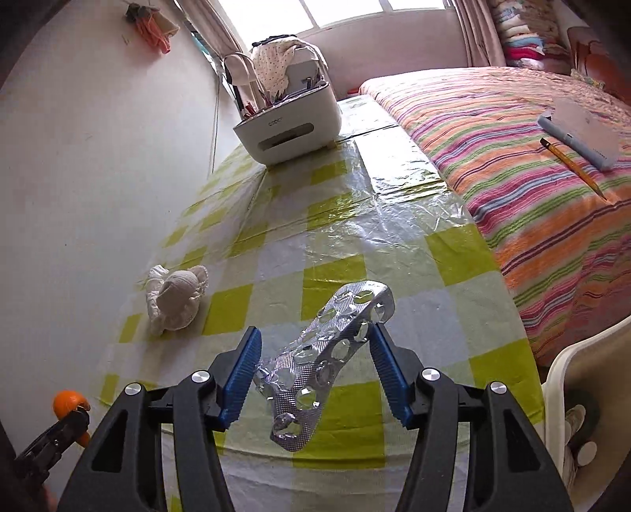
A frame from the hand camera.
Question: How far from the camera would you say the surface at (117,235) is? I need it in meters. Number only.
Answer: 0.538

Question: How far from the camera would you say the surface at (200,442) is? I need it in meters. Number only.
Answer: 0.045

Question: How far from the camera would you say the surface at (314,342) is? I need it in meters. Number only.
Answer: 0.111

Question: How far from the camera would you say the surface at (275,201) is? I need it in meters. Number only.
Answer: 0.352

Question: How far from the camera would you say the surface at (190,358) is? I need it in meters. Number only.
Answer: 0.206

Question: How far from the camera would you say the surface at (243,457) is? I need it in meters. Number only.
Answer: 0.124

